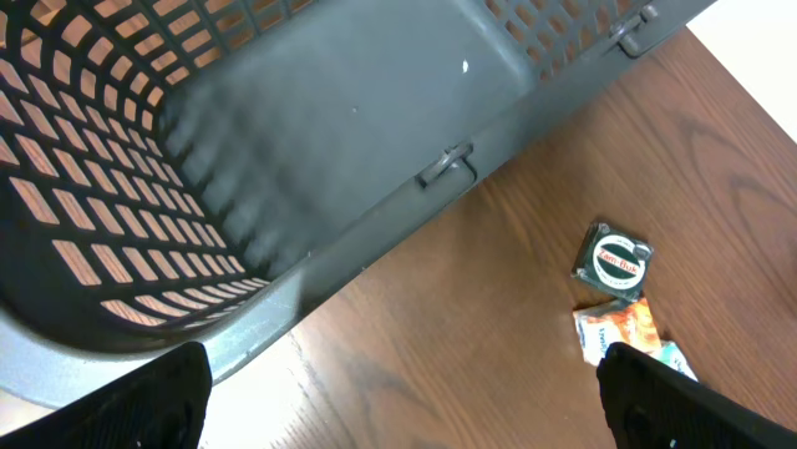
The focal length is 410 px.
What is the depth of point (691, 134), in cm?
47.8
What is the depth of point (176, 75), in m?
0.386
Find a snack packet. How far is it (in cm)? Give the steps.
Position in the image: (615, 322)
Endpoints: (580, 340), (653, 321)
Size in pixels = sqrt((653 - 580)**2 + (340 - 321)**2) = 75 px
True size ~ 7.4 cm
Distance = focal length * true size / size in pixels = 410 * 7.4 / 75 = 40.5 cm
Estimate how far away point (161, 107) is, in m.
0.395
